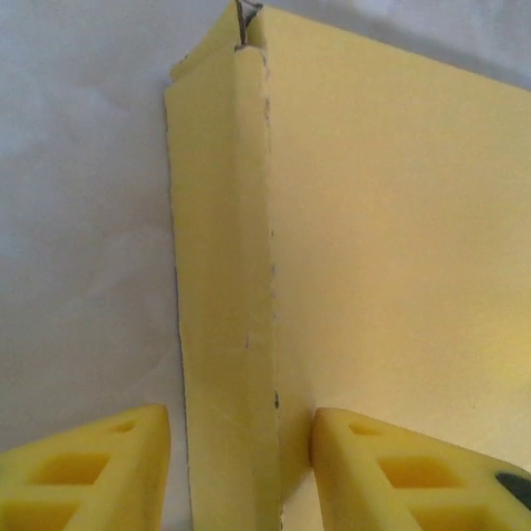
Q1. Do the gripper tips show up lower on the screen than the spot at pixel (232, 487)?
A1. No

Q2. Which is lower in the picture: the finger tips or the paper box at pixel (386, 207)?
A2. The finger tips

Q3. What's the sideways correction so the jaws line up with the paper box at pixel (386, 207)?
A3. Right 3.4 cm

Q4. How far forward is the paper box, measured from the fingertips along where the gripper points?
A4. Around 2.9 cm

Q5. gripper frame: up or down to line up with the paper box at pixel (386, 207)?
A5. Up

